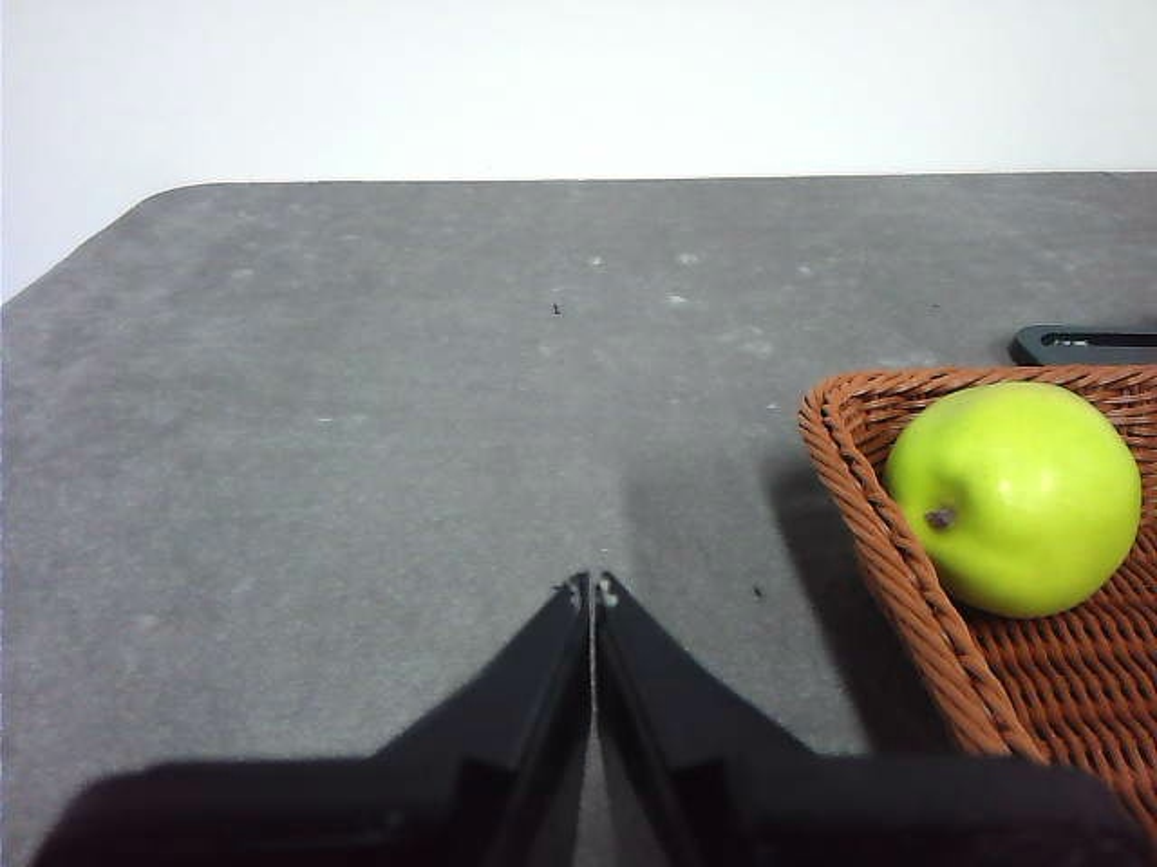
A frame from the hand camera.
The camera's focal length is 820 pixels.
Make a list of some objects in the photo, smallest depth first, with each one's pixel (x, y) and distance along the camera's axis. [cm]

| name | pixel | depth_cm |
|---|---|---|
| green apple | [1024, 499] | 23.0 |
| brown wicker basket | [1078, 689] | 24.3 |
| black plastic object | [1033, 344] | 45.1 |

